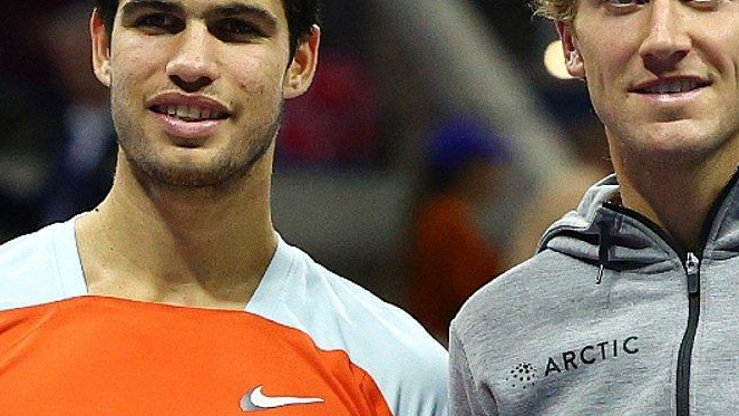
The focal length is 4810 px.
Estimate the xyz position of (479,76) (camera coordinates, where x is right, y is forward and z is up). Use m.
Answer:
(0.49, 21.58, 0.59)

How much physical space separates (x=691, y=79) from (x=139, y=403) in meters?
0.83

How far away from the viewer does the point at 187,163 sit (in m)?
5.31

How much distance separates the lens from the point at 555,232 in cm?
533

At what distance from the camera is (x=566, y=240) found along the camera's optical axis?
529 cm

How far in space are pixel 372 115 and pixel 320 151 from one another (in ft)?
1.68

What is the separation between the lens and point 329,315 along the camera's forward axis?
565cm

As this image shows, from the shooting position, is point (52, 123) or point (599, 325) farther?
point (52, 123)

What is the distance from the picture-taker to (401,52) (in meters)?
22.5

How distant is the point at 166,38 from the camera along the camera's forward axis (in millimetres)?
5315

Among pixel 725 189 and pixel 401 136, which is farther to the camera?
pixel 401 136

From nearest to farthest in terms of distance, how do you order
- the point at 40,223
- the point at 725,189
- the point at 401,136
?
the point at 725,189 → the point at 40,223 → the point at 401,136

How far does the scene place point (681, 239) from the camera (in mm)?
5101

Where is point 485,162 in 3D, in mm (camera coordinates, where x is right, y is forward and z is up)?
(393, 16311, 155)

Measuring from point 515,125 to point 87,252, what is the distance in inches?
600

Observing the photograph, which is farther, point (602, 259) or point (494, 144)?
point (494, 144)

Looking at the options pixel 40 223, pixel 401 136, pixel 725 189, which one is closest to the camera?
pixel 725 189

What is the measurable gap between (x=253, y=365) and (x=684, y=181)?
67 cm

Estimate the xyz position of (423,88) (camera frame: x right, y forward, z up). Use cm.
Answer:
(24, 2202, 55)

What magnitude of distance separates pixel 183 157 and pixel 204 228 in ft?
0.78

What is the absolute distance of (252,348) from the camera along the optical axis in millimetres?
5490

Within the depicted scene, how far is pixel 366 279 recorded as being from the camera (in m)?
21.0

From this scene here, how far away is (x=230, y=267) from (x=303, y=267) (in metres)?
0.17
